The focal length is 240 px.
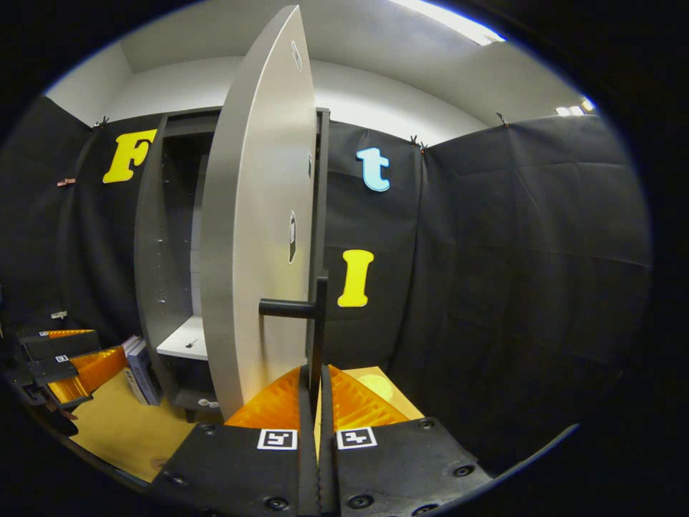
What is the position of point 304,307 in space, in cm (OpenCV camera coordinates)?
(-2.1, 3.1, 12.2)

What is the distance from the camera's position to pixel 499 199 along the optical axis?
0.749m

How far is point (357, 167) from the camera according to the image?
1014mm

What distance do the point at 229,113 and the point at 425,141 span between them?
1.485 metres

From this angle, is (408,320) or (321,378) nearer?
(321,378)

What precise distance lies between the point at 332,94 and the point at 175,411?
1769 mm

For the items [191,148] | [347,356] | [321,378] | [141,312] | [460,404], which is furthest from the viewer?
[347,356]

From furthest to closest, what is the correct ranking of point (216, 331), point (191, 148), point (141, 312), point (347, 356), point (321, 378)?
1. point (347, 356)
2. point (191, 148)
3. point (141, 312)
4. point (321, 378)
5. point (216, 331)

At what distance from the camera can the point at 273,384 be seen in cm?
10.7

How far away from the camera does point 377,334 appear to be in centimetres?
110.9

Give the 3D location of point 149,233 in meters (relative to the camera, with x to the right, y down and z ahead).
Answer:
(-0.385, -0.061, 0.336)

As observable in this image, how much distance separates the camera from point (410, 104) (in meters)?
1.227

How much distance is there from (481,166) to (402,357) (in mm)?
1127

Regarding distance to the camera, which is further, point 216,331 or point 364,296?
point 364,296

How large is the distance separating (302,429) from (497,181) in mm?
1048

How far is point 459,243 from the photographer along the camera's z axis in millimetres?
932

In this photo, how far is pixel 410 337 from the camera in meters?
1.096

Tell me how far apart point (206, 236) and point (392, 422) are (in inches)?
4.78

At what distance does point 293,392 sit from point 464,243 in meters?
0.992

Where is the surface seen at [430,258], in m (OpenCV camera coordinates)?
(0.424, 0.000, 1.079)

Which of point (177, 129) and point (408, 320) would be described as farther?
point (408, 320)

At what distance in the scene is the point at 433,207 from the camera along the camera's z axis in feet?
3.564

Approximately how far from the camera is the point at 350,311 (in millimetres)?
1040
